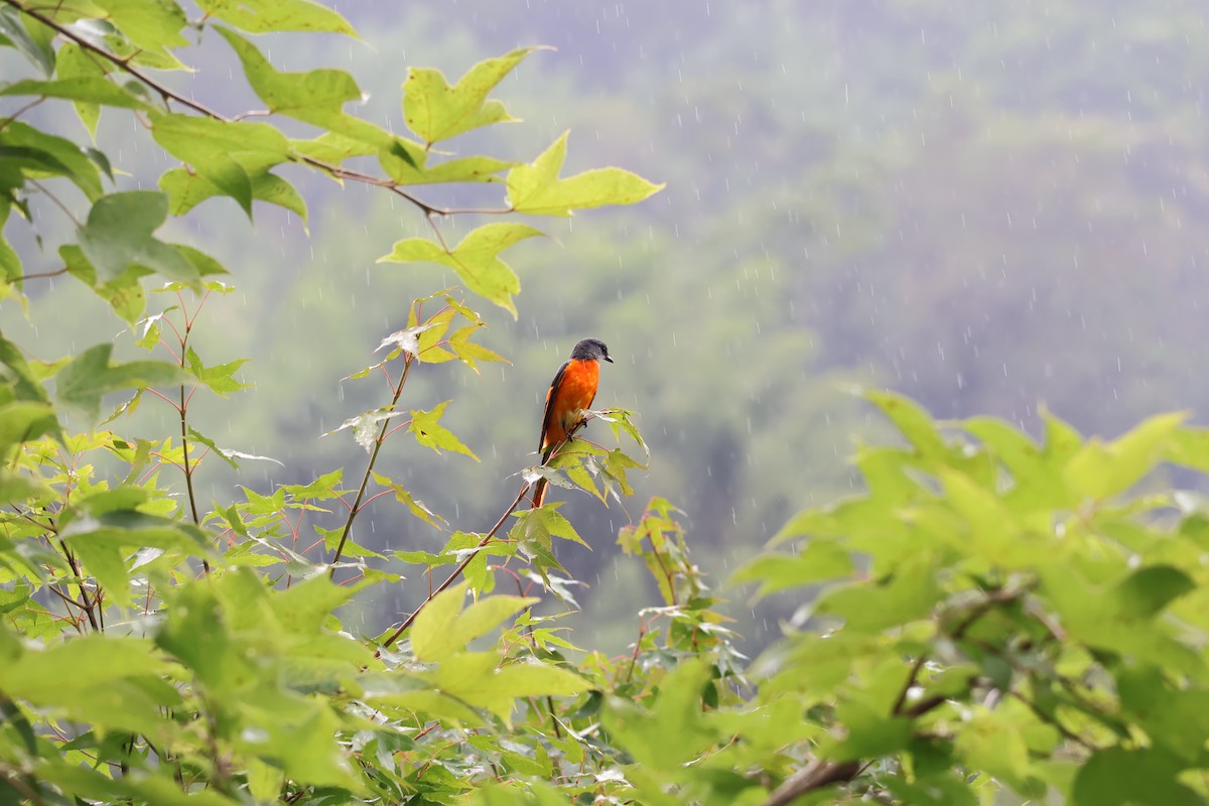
Q1. Is the spot at <816, 559> nearer the camera than the branch at <454, 570> is? Answer yes or no.
A1. Yes

Q2. Camera distance of the thin twig at <369, 467>? I need it in cm.
A2. Approximately 148.0 centimetres.

Q3. Which of the spot at <1086, 619> and the spot at <440, 143> is at the greater distance from the camera?
A3. The spot at <440, 143>, I'd say.

